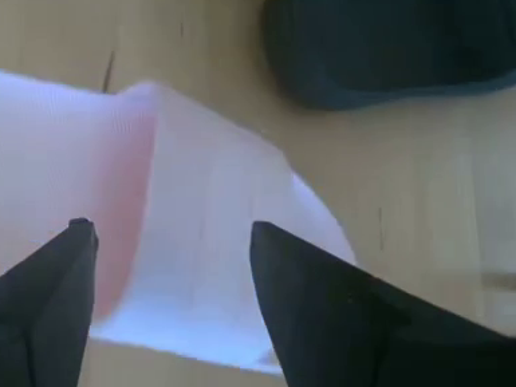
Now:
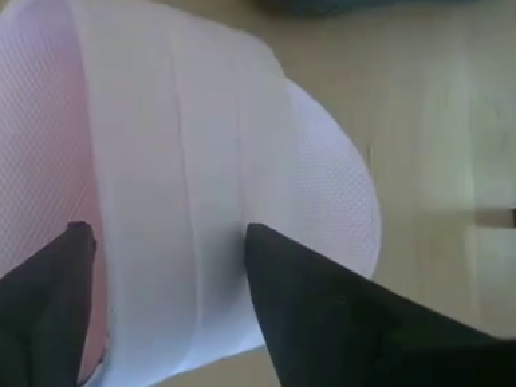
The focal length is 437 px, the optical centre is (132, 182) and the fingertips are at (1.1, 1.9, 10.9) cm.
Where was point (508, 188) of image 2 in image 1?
[515, 257]
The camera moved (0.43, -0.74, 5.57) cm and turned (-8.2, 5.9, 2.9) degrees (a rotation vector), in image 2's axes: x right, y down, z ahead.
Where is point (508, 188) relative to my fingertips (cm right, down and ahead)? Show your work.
Same point in image 1: (515, 257)
Lens distortion: small
Corrected for the turn = (515, 257) rotated by (8.2, -5.9, -2.9) degrees = (440, 174)
Parallax in x = 440 − 508 = -68 px
Pixels from centre = 440 − 132 = 308 px
Depth = (focal length × move right − pixels from centre × move ahead) ÷ parallax = (437 × 0.43 − 308 × 5.57) ÷ (-68) = (187.91 − 1715.56) ÷ (-68) = -1527.65 ÷ (-68) = 22.5 cm
Right of the camera ≈ 19.7 cm
Down from the camera ≈ 0.3 cm
Offset = (right, down, depth) − fingertips = (19.7, 0.3, 22.5) − (1.1, 1.9, 10.9) = (18.6, -1.6, 11.6) cm
Would closing now pinch that exact spot? no
